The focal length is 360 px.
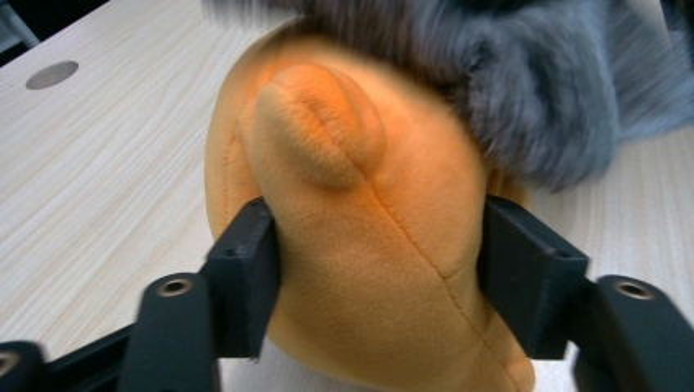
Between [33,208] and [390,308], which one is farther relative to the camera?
[33,208]

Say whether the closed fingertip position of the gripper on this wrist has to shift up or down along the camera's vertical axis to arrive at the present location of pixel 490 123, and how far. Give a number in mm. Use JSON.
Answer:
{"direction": "up", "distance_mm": 24}

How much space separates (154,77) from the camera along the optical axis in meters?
0.318

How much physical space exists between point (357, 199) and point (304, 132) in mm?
17

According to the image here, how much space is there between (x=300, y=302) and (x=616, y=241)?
15.5 cm

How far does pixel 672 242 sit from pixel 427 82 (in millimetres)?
154

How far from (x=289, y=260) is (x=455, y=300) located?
0.040m

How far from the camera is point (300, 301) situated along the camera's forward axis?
8.6cm

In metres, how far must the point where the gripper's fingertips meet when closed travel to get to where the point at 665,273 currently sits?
0.133

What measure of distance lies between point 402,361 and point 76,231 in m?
0.218

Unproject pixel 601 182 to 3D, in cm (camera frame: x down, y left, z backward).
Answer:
(-0.7, -13.2, -18.3)

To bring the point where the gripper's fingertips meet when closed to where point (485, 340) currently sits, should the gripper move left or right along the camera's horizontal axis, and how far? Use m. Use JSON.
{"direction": "right", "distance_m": 0.025}

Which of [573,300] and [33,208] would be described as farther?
[33,208]

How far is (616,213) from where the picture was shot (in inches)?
6.72

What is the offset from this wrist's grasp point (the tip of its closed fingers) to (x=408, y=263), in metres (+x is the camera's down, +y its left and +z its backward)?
(0.007, -0.004, 0.037)

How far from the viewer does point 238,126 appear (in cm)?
8.9

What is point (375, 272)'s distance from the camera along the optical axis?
0.255 ft

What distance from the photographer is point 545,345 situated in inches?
2.77

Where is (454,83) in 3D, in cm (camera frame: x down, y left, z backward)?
(-2.6, -2.5, -8.2)

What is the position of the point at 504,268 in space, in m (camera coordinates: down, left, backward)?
(0.016, -0.036, -0.080)

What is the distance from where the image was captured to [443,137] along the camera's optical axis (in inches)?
3.07

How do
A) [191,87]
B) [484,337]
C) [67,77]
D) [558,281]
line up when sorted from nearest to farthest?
[558,281] < [484,337] < [191,87] < [67,77]

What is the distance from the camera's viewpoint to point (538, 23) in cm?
8.8

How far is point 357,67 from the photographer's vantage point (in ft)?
0.269

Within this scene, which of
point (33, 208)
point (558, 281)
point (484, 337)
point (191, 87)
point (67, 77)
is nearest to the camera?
point (558, 281)

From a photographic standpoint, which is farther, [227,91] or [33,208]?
[33,208]
